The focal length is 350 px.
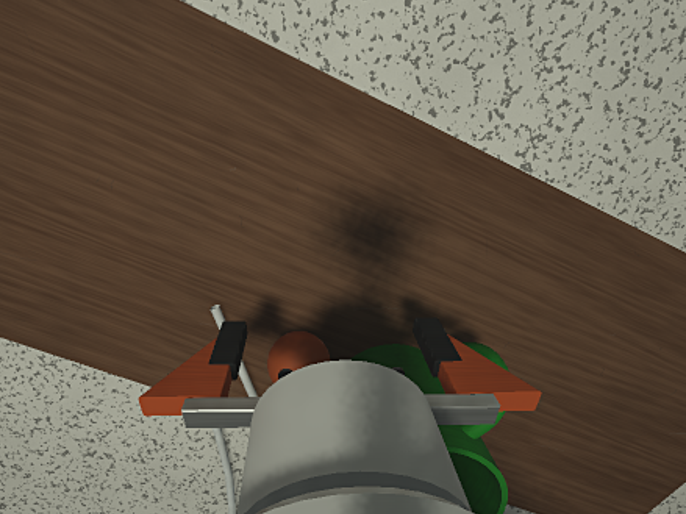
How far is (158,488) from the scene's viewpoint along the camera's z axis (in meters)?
0.273

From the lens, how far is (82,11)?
161mm

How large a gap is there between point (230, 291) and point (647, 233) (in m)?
0.254

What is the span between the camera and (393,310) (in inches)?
9.27

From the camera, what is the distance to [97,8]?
0.161m

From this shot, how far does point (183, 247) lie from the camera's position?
206 millimetres

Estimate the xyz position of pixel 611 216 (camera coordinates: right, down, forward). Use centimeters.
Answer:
(15.4, -2.3, 22.8)

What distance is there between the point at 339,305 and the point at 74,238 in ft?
0.551

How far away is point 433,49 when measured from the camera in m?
0.186

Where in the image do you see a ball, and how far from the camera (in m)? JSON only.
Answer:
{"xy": [296, 353], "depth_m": 0.202}

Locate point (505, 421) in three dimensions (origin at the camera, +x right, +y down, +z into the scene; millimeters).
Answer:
(119, 124, 279)

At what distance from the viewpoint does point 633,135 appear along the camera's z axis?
213 mm

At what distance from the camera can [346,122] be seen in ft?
0.631
